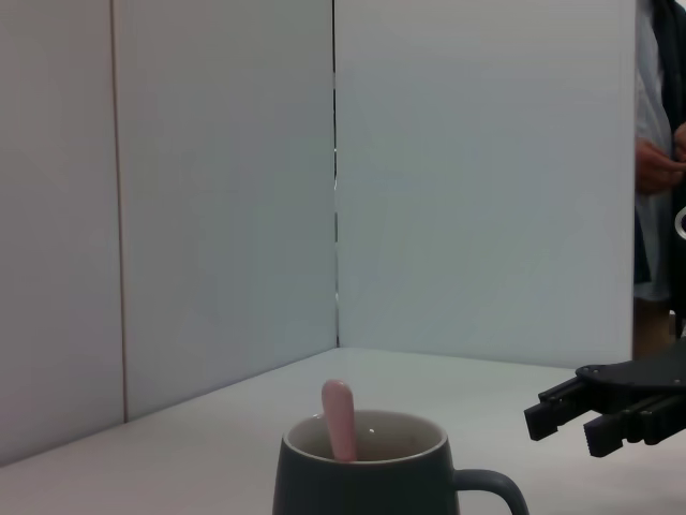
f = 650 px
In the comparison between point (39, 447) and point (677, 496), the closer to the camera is point (677, 496).
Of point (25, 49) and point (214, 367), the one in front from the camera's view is point (25, 49).
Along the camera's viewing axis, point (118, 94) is 61 cm out.
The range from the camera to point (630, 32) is 80 cm.
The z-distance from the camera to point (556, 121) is 85 cm.
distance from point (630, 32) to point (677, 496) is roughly 57 cm
